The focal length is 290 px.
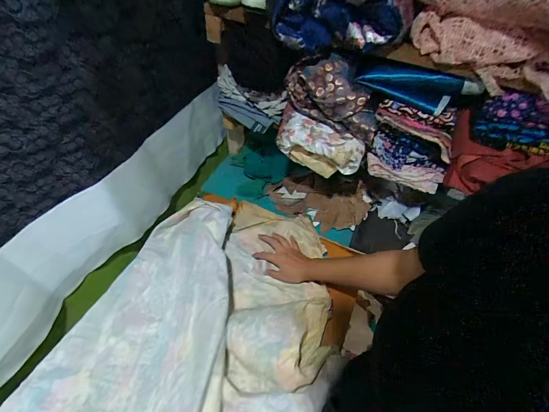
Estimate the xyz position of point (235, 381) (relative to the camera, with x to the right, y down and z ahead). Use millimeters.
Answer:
(-70, 318, 522)

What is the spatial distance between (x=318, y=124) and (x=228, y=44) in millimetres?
299

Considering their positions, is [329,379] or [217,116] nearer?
[329,379]

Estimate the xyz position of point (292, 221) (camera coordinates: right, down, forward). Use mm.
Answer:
(48, 41, 748)

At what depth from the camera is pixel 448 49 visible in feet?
1.671

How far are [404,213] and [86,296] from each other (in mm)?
900

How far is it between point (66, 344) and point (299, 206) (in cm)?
66.1

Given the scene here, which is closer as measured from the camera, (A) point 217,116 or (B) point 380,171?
(B) point 380,171

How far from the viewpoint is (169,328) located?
569 millimetres

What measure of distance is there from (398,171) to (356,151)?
11.2cm

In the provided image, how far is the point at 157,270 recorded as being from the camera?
64.6cm

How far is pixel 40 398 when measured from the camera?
0.495 meters

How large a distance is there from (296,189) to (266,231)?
0.886 feet

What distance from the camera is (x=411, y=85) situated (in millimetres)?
596

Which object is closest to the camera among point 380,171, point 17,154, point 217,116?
point 17,154

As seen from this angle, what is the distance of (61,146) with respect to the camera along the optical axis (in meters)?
0.542

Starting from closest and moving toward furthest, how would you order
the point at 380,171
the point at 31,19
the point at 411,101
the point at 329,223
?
the point at 31,19
the point at 411,101
the point at 380,171
the point at 329,223

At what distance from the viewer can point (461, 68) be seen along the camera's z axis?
1.745 feet

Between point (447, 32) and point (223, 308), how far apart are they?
0.628 m

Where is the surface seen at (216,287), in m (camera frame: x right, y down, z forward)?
(-0.110, 0.157, 0.552)

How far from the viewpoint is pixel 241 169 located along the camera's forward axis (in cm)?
100.9

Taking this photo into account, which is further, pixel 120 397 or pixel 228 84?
pixel 228 84

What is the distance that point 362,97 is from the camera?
2.011 ft
